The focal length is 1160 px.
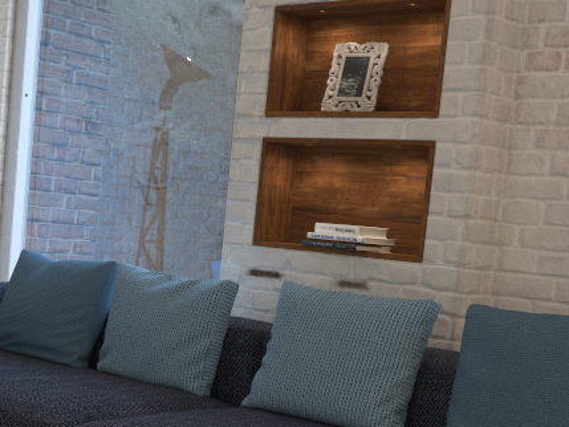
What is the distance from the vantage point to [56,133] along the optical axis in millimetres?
5138

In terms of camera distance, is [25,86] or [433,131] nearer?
[433,131]

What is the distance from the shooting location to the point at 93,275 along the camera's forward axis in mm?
4017

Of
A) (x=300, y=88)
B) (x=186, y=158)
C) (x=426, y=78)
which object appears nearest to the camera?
(x=426, y=78)

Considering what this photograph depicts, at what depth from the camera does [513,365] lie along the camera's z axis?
291 cm

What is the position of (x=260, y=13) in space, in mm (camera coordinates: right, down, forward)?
(-88, -679, 4072)

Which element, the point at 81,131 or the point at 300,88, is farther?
the point at 81,131

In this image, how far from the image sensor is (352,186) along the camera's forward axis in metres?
3.99

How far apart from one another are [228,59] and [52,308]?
3.96ft

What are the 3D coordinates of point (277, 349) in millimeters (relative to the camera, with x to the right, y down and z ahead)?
(-20, 397, 3366)

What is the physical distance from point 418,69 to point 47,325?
1525 millimetres

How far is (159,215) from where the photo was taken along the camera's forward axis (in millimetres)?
4700

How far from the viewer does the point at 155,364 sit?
3.67 m

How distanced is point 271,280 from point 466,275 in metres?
0.73

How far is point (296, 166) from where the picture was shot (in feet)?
13.6

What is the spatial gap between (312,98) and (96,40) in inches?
51.5

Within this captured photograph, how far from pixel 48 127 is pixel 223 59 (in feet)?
3.47

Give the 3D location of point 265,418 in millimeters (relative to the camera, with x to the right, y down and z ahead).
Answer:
(-51, 575, 3217)

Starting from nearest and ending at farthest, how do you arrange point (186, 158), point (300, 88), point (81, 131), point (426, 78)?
point (426, 78) < point (300, 88) < point (186, 158) < point (81, 131)

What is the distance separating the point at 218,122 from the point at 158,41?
49cm

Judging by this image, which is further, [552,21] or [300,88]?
[300,88]

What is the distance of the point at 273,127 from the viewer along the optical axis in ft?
13.1

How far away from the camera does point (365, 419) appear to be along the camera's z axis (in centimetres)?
311
